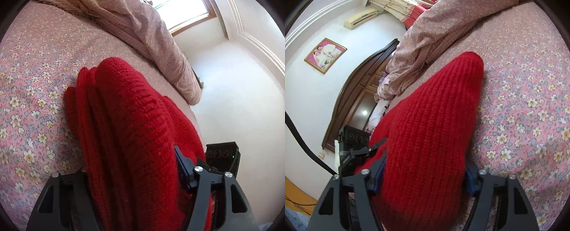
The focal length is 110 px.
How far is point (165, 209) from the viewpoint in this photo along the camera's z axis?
0.177ft

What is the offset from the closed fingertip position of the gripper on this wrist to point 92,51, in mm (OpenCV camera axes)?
(-102, -172, 42)

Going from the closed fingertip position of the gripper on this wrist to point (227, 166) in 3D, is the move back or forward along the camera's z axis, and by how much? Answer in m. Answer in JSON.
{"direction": "forward", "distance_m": 0.053}

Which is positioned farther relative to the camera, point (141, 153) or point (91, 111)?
point (91, 111)

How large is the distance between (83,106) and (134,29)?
34.0cm

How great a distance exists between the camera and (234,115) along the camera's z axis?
1401 millimetres

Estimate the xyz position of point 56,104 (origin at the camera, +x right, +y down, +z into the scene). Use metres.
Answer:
(-0.093, -0.016, 0.089)

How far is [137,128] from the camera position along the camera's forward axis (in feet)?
0.218

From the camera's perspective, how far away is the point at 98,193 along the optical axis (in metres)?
0.064

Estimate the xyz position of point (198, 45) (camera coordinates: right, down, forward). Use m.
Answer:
(1.481, -1.962, 2.147)

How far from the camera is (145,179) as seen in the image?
61 millimetres

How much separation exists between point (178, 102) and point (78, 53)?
53.5 centimetres

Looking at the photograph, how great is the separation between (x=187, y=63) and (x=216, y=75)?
5.991 feet

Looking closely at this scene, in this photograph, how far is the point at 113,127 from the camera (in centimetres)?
8.0

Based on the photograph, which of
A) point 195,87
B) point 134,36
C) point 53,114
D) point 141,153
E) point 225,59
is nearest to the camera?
point 141,153

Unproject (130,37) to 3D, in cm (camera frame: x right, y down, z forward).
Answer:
(-4.3, -28.7, 30.5)

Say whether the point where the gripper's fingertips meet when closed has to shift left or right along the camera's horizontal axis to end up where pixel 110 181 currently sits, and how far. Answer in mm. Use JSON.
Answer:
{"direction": "left", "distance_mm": 25}

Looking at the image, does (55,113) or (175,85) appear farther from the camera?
(175,85)

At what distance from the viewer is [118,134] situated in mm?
72

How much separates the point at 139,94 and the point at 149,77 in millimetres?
327

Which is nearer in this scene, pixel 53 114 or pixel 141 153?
pixel 141 153

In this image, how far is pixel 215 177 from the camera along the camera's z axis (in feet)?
0.219

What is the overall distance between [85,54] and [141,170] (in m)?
0.205

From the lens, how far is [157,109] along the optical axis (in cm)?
7.3

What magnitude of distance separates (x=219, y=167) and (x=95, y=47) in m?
0.401

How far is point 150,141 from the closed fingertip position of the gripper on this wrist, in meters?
0.069

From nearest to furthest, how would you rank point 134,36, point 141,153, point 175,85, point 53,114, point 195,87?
point 141,153 → point 53,114 → point 134,36 → point 175,85 → point 195,87
